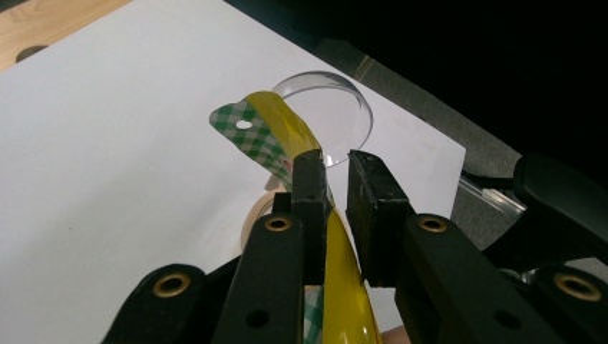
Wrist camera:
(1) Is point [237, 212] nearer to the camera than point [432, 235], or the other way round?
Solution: Point [432, 235]
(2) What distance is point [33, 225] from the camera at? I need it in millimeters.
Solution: 259 millimeters
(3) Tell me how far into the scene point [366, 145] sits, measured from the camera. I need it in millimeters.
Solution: 409 millimeters
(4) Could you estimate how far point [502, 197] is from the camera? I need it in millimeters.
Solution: 1382 millimeters
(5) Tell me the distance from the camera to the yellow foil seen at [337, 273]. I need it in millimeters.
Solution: 84 millimeters
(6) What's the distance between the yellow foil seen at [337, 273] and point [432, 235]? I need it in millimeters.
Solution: 28 millimeters
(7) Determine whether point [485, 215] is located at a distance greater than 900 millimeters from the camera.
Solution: Yes
